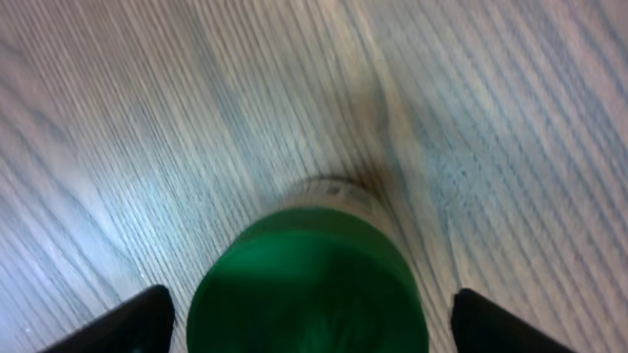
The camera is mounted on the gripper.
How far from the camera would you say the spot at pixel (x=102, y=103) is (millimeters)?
176 millimetres
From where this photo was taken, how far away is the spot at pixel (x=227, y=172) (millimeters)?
173 millimetres
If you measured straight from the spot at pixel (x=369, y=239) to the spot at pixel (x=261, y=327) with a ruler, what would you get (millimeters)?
35 millimetres
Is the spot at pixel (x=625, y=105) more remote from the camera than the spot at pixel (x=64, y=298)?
Nope
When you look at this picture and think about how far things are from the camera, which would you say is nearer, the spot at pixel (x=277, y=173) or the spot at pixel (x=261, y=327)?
The spot at pixel (x=261, y=327)
